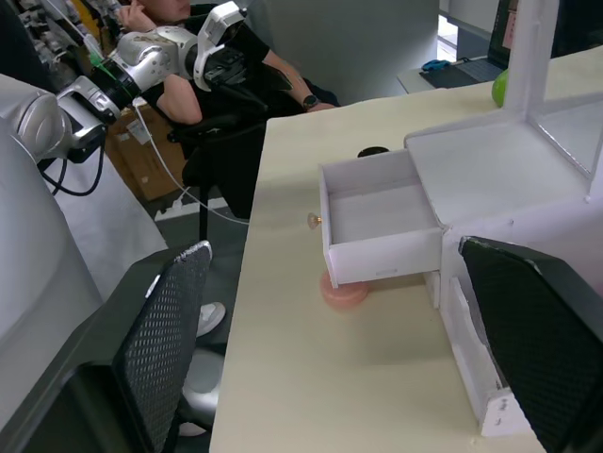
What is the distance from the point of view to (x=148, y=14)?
1.015 m

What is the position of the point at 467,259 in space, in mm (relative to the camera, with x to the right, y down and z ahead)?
(46, 10, 103)

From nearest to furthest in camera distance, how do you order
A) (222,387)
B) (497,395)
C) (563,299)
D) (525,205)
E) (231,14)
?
1. (563,299)
2. (497,395)
3. (525,205)
4. (222,387)
5. (231,14)

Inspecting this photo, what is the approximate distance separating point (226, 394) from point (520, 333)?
12.77 inches

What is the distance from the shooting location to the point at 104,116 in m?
0.467

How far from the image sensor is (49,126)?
40.3 cm

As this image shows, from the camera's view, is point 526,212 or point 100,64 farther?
point 100,64

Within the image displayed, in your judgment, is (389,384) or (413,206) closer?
(389,384)

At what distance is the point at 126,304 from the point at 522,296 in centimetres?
7.8

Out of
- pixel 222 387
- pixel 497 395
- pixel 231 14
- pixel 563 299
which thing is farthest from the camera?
pixel 231 14

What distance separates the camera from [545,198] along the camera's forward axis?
0.295 metres

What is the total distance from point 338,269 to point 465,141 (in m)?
0.197

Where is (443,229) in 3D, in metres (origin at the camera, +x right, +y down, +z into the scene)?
(0.114, 0.006, 0.300)

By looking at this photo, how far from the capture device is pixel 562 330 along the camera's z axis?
0.065 metres

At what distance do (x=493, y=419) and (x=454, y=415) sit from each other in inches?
1.58

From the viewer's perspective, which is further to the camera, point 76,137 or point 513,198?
point 76,137

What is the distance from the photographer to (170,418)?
7.2 cm

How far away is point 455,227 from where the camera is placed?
294mm

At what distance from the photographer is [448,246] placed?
29.9cm

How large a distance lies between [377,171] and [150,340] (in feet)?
1.209

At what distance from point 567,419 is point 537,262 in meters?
0.028

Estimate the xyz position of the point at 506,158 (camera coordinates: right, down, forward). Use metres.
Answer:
(0.192, -0.061, 0.347)

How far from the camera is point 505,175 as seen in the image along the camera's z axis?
328mm
